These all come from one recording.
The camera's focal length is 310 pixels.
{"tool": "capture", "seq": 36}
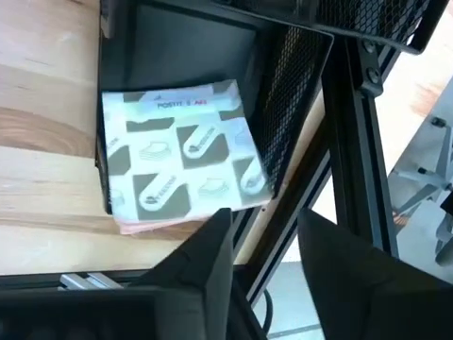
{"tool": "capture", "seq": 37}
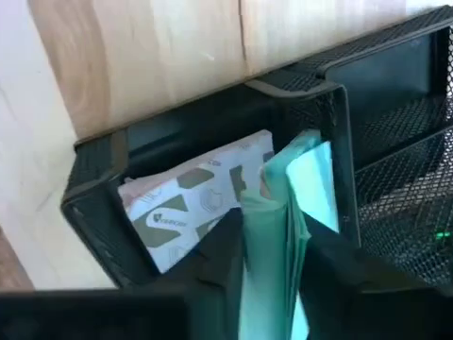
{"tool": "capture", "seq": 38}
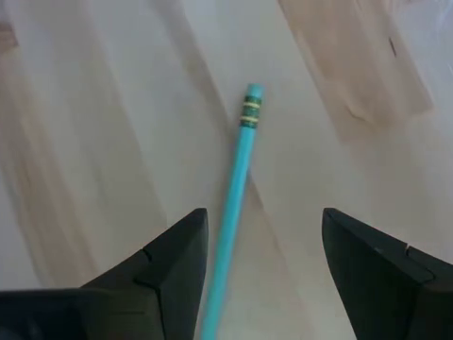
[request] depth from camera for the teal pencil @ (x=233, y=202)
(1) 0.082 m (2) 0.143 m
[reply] 2
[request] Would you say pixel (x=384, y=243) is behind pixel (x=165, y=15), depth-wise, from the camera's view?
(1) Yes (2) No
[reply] 2
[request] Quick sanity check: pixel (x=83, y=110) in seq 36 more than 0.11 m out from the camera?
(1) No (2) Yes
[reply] 2
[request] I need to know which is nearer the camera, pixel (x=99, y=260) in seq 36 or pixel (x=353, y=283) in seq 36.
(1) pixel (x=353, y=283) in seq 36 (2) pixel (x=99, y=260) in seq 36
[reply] 1
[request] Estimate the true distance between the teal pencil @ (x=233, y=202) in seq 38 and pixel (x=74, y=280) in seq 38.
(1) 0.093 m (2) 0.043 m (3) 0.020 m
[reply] 1
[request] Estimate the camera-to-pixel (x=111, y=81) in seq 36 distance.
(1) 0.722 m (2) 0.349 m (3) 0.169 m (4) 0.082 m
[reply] 3
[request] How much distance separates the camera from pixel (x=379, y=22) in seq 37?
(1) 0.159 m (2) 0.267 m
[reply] 1
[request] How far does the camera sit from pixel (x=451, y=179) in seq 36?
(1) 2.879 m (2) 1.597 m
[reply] 2
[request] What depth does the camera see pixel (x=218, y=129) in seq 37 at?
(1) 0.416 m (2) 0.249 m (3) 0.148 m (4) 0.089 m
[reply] 3
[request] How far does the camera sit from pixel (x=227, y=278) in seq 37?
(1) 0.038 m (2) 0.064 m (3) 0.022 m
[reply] 2
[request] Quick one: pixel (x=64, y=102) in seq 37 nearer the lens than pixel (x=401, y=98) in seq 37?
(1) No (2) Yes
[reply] 2
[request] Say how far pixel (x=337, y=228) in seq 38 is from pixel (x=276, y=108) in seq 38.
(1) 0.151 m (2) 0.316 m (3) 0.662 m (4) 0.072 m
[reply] 4
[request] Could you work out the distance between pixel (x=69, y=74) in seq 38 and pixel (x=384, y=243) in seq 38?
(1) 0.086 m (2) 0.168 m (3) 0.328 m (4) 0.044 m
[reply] 2
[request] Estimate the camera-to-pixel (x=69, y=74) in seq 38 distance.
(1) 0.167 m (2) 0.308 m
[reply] 1
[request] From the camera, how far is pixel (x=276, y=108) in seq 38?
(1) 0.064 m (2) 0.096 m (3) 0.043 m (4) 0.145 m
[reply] 4
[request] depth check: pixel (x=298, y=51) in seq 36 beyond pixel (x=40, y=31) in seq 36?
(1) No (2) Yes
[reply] 2
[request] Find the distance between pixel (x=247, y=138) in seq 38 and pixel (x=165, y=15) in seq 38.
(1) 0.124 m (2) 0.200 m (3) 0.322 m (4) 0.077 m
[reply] 4
